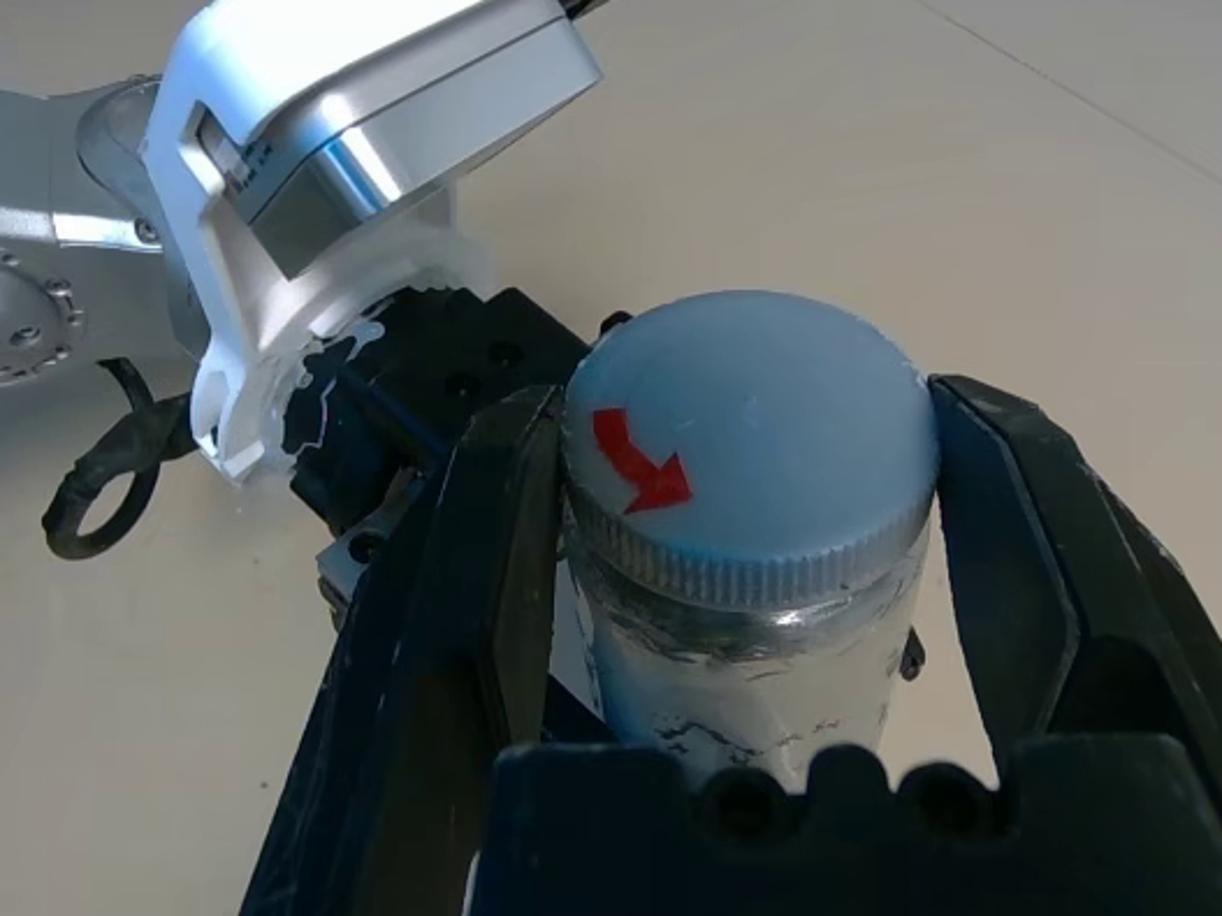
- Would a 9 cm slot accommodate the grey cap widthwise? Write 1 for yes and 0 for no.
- 1
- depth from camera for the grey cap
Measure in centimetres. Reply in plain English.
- I'd say 10.9 cm.
